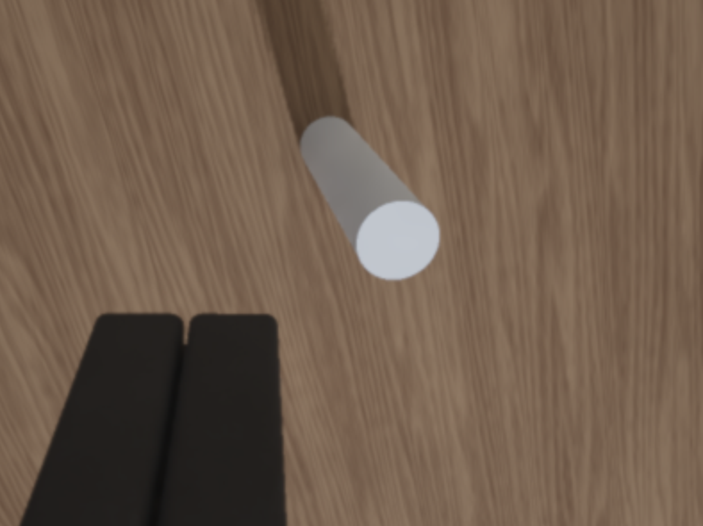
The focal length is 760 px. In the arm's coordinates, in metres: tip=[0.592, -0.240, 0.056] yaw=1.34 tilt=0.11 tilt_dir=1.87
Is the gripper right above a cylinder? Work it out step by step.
Cylinder: pixel (370, 200)
Spot straight below the gripper: (183, 129)
Gap right in the picture ≈ 0.043 m
Gap up in the picture ≈ 0.002 m
Picture right, in the arm's axes = (cos(yaw), sin(yaw)) = (cos(1.34), sin(1.34)) = (0.229, 0.973)
Picture up, in the arm's axes = (-sin(yaw), cos(yaw)) = (-0.973, 0.229)
Move = gap right × picture right + gap up × picture up = 0.043 × (0.229, 0.973) + 0.002 × (-0.973, 0.229) = (0.008, 0.042) m
New position = tip + move = (0.592, -0.240) + (0.008, 0.042) = (0.600, -0.198) m
Distance to move = √(0.008² + 0.042²) = 0.043 m
Lined up (within 0.02 m)? 0.043 ≥ 0.02, so no
